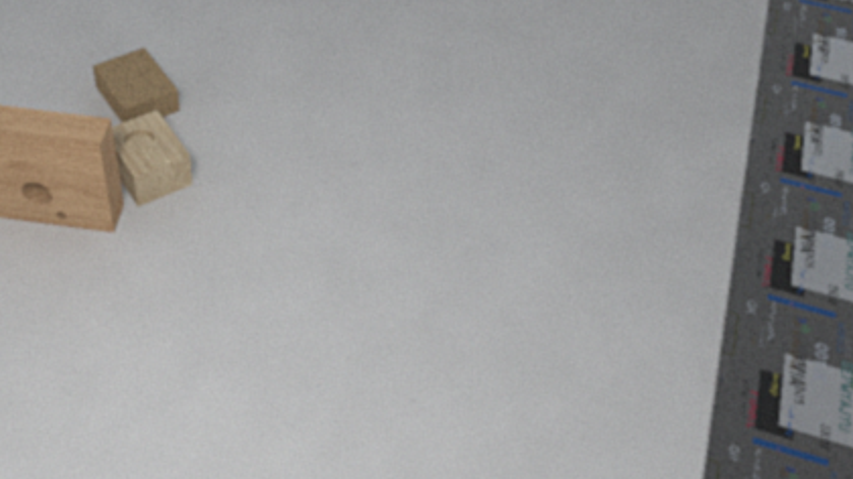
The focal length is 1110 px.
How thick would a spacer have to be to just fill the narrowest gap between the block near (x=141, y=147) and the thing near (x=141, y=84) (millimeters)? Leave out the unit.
26

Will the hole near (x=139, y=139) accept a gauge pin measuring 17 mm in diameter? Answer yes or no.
Yes.

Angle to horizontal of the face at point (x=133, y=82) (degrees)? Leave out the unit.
0

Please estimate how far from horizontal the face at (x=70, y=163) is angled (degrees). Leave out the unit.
90

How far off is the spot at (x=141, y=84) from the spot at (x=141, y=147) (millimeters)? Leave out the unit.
86

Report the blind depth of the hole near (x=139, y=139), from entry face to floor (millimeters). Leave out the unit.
7

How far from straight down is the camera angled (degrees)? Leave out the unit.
41

